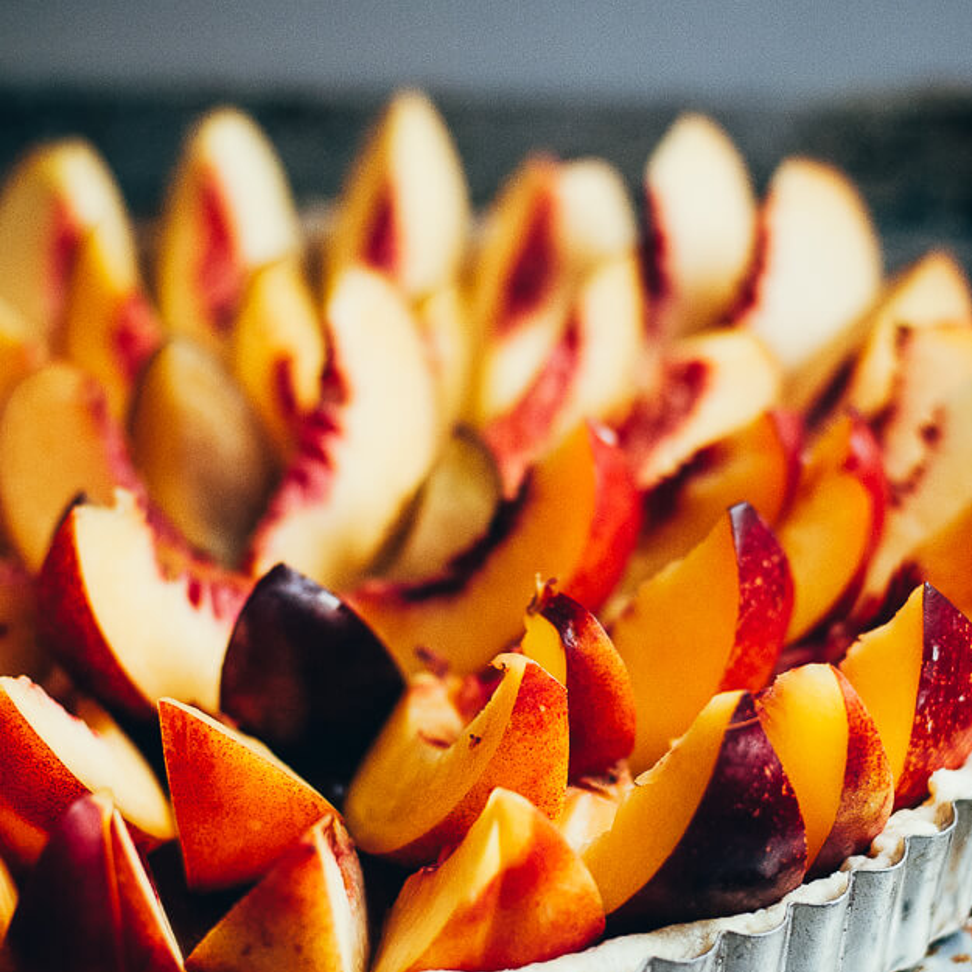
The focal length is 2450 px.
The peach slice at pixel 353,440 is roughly 0.024 meters across.
